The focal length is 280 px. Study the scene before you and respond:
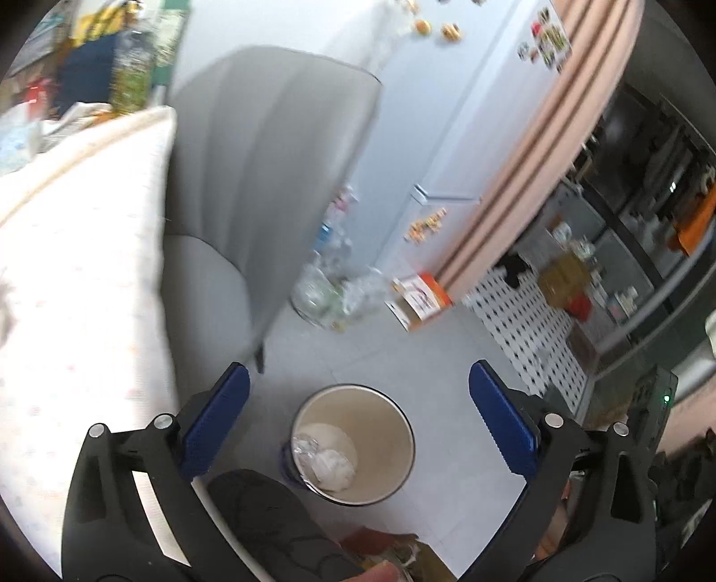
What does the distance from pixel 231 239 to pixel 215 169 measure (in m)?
0.16

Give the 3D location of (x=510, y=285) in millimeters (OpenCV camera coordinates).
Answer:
(1167, -11, 1881)

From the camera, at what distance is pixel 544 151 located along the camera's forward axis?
0.80 meters

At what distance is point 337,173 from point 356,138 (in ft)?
0.19

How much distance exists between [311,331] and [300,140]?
774 millimetres

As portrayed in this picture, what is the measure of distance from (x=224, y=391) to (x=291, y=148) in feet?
1.35

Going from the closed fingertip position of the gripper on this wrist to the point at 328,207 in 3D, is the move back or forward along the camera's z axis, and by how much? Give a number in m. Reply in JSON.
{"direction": "forward", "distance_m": 0.222}

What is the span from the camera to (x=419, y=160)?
808 millimetres

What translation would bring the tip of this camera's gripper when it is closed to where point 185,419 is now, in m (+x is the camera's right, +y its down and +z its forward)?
(-0.054, 0.007, -0.063)

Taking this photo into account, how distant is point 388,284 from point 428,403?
0.51 metres

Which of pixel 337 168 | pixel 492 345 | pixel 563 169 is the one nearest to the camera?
pixel 337 168

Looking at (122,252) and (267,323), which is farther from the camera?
(267,323)

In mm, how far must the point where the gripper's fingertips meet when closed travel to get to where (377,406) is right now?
460

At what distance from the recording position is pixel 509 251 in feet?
7.22

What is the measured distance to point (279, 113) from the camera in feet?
1.33

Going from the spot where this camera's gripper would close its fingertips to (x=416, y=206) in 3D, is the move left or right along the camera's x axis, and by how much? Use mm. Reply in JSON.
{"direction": "right", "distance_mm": 195}

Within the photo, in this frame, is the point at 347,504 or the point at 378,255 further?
the point at 378,255

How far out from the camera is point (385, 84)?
794 mm

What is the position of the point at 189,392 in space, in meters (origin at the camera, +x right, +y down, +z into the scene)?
(-0.276, 0.174, 0.367)

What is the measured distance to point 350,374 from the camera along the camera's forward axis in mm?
980

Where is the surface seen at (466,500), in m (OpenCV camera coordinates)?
(0.422, 0.829, 0.768)

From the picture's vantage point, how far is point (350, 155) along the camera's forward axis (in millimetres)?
332

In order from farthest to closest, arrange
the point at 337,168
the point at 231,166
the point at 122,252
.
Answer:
the point at 231,166
the point at 337,168
the point at 122,252

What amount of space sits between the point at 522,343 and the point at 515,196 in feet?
3.19

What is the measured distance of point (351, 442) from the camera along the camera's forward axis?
2.116 feet

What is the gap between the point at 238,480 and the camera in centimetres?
28.5

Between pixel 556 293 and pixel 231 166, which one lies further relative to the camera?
pixel 556 293
